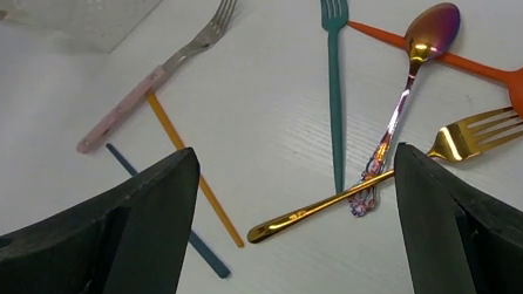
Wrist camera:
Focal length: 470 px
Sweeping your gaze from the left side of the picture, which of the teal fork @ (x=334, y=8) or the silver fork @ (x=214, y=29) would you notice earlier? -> the silver fork
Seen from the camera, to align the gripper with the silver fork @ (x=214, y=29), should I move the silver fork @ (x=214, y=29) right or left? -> right
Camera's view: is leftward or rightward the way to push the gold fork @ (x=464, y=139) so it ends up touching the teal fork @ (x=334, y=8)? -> leftward
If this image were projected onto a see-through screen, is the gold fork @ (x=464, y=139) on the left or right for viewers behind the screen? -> left
